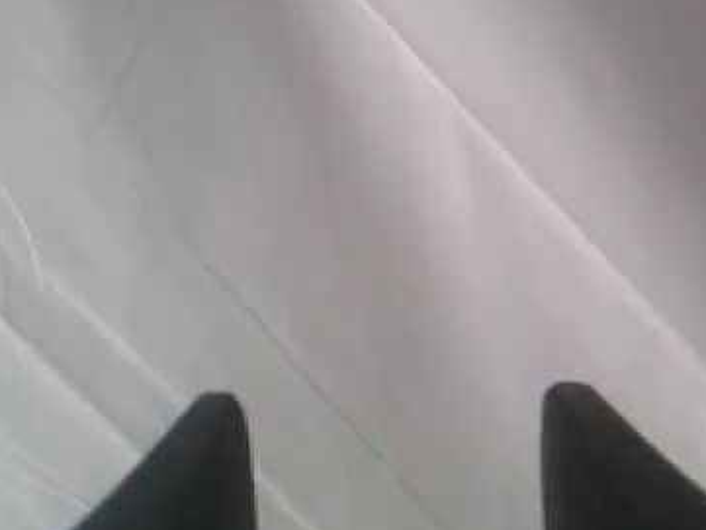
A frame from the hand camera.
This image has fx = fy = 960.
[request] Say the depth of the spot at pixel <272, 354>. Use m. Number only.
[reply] 0.449
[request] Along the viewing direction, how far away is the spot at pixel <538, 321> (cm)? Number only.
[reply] 39.3
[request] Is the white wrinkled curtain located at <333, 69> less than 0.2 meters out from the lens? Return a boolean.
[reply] false
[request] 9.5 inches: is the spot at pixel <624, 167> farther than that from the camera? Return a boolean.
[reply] true
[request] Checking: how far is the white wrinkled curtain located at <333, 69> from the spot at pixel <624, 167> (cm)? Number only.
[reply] 11.9
